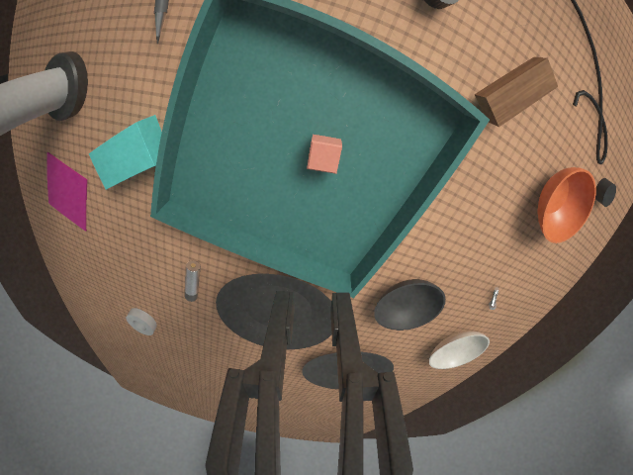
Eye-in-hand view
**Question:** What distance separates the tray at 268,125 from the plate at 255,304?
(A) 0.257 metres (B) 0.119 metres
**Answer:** (A) 0.257 metres

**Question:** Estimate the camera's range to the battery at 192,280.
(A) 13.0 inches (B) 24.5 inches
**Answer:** (A) 13.0 inches

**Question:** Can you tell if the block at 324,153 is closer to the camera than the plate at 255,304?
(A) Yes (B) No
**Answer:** (A) Yes

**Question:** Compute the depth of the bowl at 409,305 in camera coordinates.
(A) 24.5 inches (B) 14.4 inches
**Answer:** (B) 14.4 inches

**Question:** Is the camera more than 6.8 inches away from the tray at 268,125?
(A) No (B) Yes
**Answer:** (B) Yes

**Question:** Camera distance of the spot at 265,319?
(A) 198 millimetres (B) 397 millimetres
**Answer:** (B) 397 millimetres

